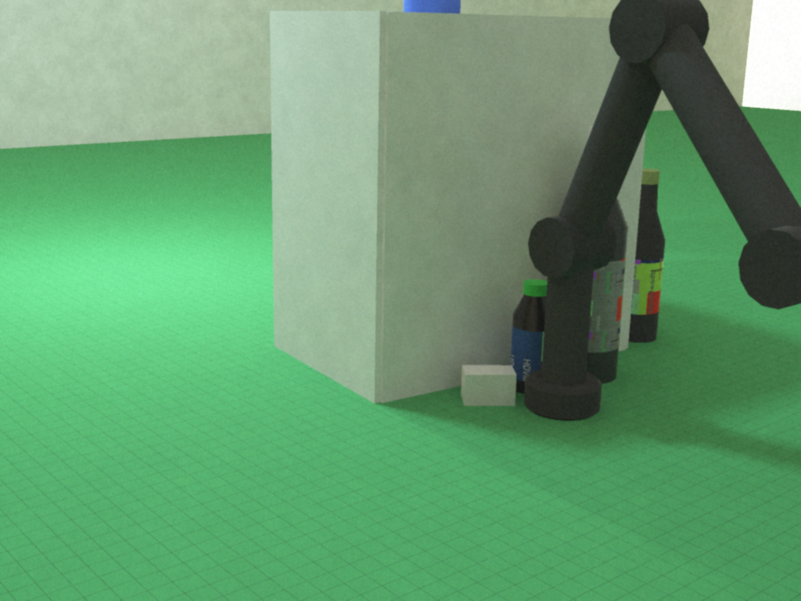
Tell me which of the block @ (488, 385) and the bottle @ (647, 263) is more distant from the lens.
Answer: bottle
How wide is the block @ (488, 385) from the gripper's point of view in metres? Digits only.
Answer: 0.06
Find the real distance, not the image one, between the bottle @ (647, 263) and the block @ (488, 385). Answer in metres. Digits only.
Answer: 0.35
